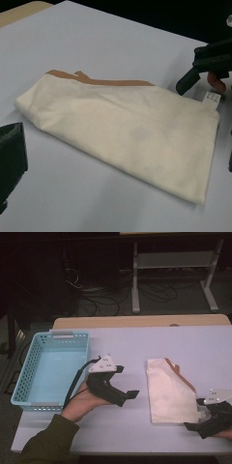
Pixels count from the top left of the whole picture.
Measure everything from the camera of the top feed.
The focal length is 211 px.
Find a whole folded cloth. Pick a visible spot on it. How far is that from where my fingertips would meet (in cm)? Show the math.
Where the fingertips would meet: at (127, 129), depth ~ 11.4 cm
Whole folded cloth: at (121, 126), depth ~ 26.0 cm
Forward = object depth - fingertip depth = 26.0 - 11.4 = 14.6 cm
Right of the fingertips ~ 0.5 cm
Down from the fingertips ~ 0.5 cm
Distance = sqrt(forward**2 + right**2 + down**2) = sqrt(14.6**2 + 0.5**2 + 0.5**2) = 14.6 cm
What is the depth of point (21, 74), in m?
0.32
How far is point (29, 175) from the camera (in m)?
0.21
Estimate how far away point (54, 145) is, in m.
0.24
